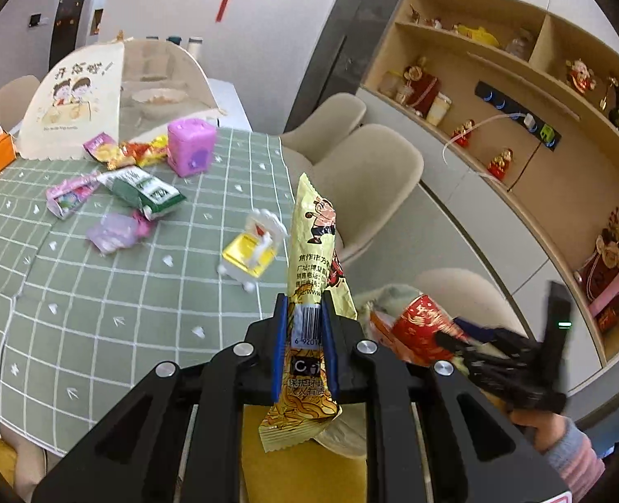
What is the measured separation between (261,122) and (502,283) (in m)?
2.173

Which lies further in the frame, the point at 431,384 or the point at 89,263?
the point at 89,263

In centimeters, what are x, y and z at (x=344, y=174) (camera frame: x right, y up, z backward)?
(14.3, 30.8, -97.8)

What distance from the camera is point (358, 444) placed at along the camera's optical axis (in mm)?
237

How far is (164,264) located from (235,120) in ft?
1.873

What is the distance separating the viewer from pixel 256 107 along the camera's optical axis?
6.301 ft

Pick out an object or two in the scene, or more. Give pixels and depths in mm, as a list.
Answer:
- yellow wrapper [314,242]: 130 mm
- table [99,307]: 216 mm

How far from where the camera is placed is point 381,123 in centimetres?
107.7

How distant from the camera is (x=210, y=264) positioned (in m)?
0.324

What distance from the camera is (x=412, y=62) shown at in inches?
42.88

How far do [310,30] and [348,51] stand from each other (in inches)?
22.78

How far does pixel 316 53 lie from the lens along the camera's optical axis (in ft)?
5.146

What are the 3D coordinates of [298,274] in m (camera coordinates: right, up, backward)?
(-0.005, -0.011, -0.123)

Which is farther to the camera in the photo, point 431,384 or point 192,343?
point 192,343

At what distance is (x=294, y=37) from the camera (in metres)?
1.493

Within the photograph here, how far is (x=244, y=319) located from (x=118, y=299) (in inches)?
6.38

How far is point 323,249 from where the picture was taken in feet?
0.425

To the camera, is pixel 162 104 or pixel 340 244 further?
pixel 340 244
